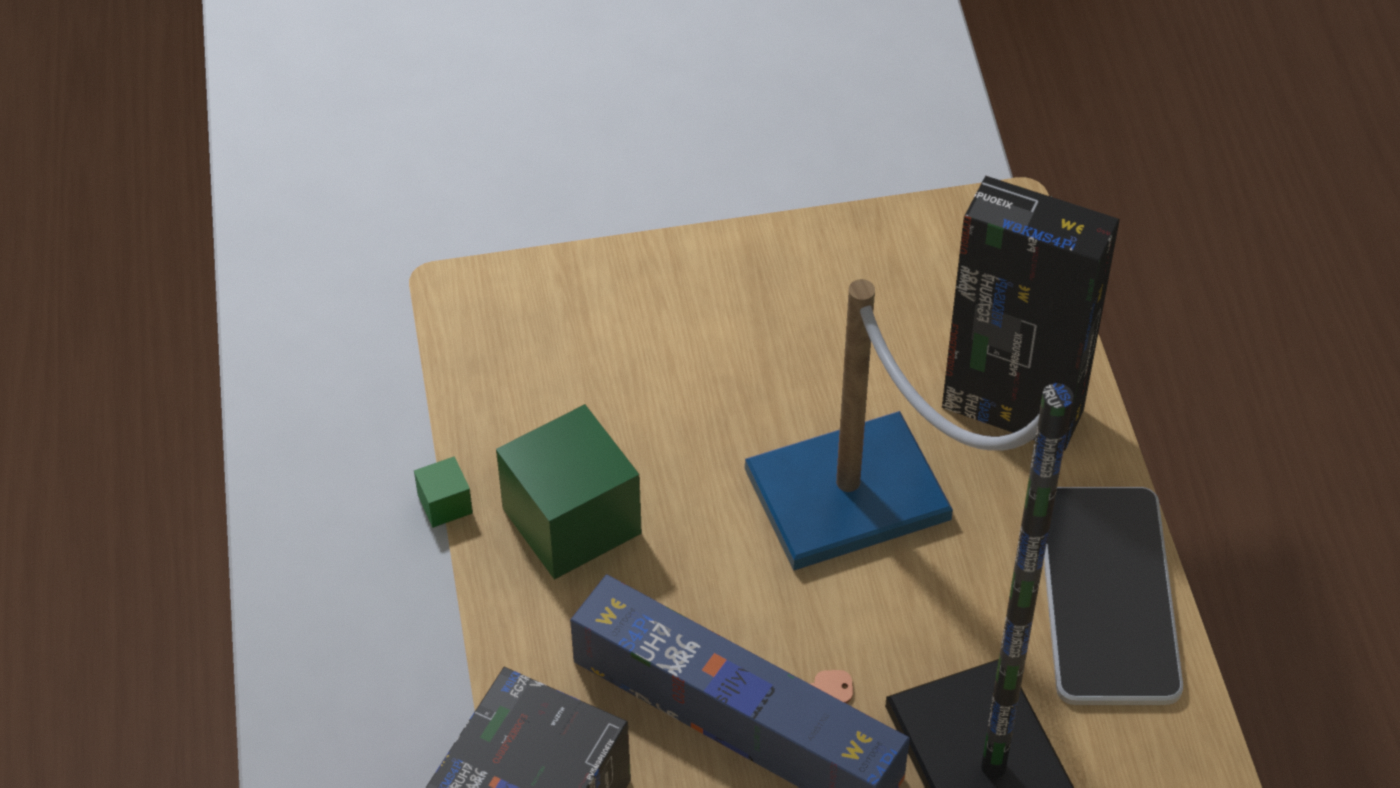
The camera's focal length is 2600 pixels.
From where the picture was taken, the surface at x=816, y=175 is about 1.73 m away.
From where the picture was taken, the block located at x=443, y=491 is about 1.54 m away.
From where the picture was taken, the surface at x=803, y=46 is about 1.80 m away.
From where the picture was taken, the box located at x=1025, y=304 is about 1.50 m away.
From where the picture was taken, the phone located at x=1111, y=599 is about 1.51 m away.
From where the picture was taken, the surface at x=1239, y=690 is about 2.43 m away.
